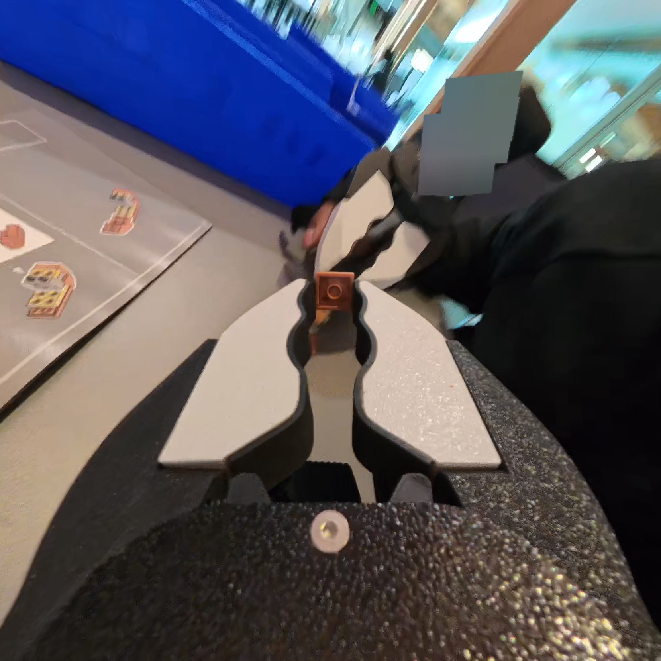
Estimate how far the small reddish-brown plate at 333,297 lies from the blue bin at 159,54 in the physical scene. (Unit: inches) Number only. 9.3
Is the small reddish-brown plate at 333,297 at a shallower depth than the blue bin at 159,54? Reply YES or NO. YES
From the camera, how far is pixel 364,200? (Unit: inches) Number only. 8.6
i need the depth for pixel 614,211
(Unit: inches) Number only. 10.4
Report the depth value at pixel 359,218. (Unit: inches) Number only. 8.4
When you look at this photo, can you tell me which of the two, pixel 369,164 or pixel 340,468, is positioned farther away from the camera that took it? pixel 369,164
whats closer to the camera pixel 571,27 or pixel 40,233 pixel 40,233
